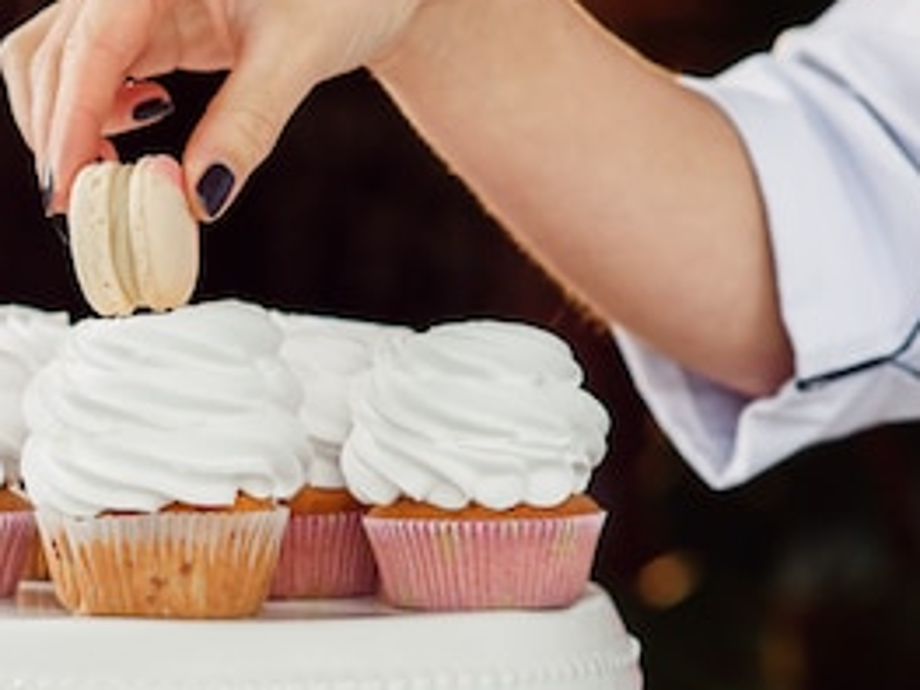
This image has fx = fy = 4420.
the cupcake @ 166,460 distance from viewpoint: 3.9 ft
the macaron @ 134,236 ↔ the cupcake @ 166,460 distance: 0.3 ft
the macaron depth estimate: 4.1 ft
